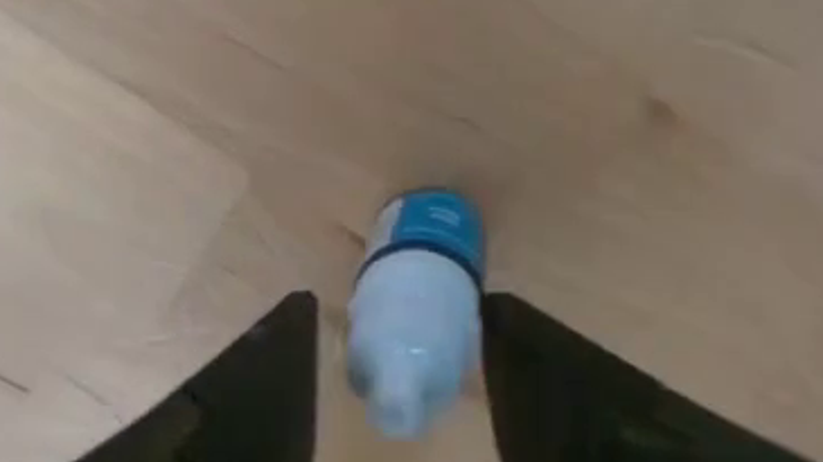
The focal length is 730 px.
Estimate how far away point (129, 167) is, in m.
0.127
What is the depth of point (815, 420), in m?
0.134
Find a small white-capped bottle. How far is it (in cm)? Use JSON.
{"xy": [416, 309], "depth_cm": 9.6}
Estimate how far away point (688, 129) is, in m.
0.115
